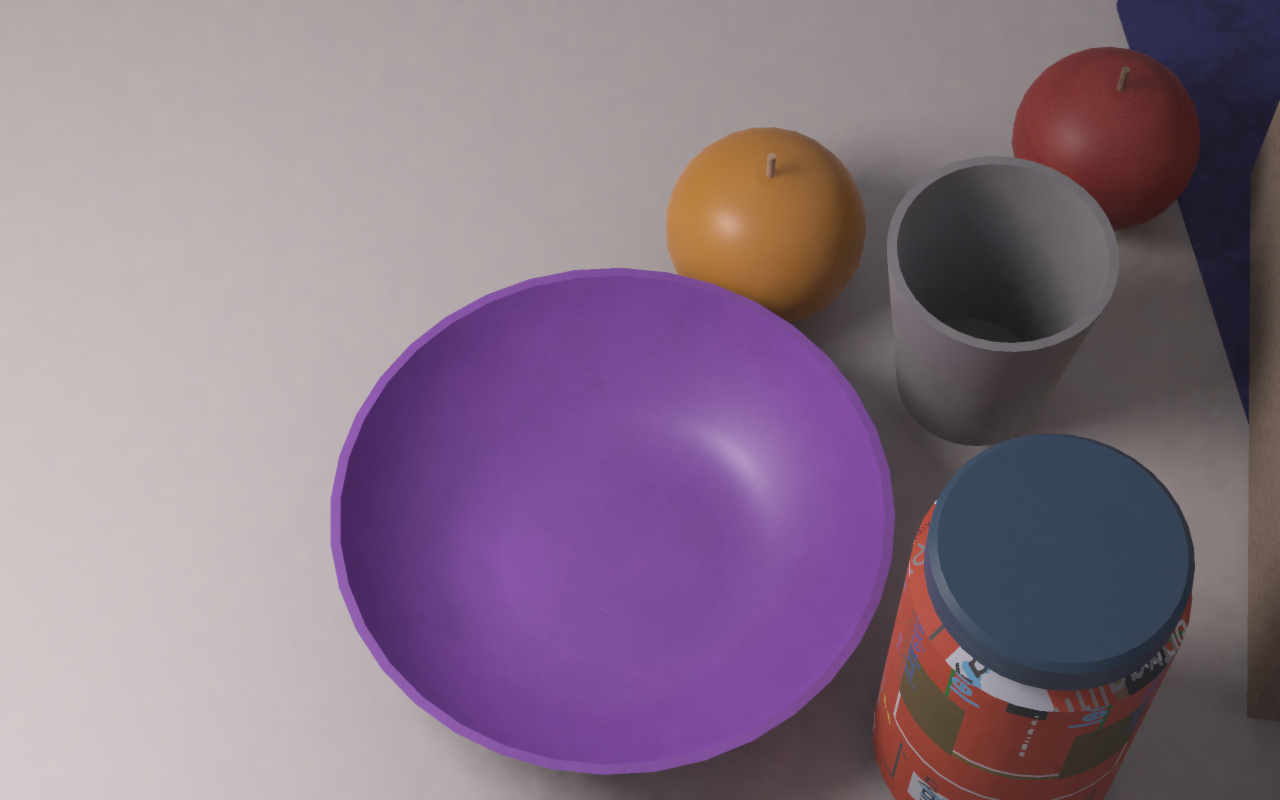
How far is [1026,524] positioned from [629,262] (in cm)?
23.7

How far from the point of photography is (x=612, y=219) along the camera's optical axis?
818 mm

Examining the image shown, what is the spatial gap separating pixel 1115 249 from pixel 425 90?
0.258m

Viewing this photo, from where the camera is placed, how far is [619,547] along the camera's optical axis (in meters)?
0.753

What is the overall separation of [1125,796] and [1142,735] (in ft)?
0.067

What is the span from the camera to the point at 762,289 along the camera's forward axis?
2.482ft

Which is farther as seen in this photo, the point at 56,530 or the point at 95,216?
the point at 95,216

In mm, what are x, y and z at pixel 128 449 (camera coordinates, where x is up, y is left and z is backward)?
(-16, 164, -774)

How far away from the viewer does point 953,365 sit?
0.721m

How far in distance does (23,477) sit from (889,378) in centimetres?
28.1

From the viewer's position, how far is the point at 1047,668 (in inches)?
23.30

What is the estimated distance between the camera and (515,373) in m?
0.766

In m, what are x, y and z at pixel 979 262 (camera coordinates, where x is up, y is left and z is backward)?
(0.044, -0.109, -0.771)

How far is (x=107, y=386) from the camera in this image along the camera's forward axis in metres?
0.786

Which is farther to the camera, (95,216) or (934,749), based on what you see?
(95,216)

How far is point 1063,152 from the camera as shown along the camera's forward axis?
77.4 centimetres

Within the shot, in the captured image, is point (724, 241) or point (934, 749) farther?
point (724, 241)
